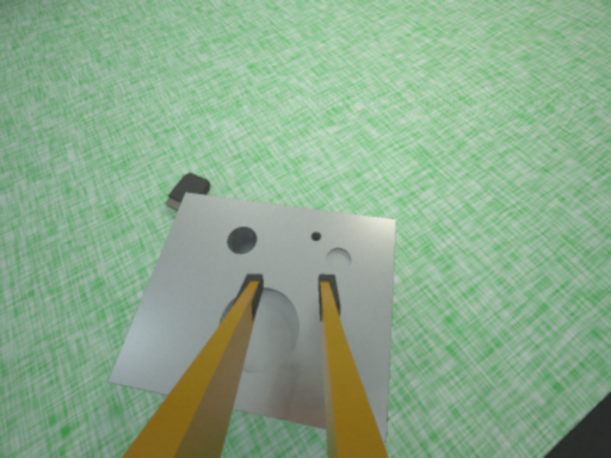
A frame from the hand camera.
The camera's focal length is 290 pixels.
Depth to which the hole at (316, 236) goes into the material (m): 0.010 metres
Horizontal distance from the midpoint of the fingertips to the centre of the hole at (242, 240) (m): 0.057 metres
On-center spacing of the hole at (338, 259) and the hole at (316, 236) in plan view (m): 0.023 metres
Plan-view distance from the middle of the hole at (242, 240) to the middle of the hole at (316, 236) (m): 0.053 metres
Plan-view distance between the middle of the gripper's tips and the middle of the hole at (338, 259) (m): 0.038 metres
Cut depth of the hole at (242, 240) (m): 0.021 metres
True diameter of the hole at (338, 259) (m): 0.017 metres
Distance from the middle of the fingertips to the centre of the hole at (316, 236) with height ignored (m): 0.045 metres
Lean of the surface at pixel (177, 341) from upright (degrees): 90°
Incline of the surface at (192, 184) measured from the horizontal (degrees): 1°
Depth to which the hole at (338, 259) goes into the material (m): 0.003 metres
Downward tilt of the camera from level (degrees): 64°
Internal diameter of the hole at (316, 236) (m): 0.007 metres
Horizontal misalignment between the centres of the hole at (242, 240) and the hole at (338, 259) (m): 0.070 metres
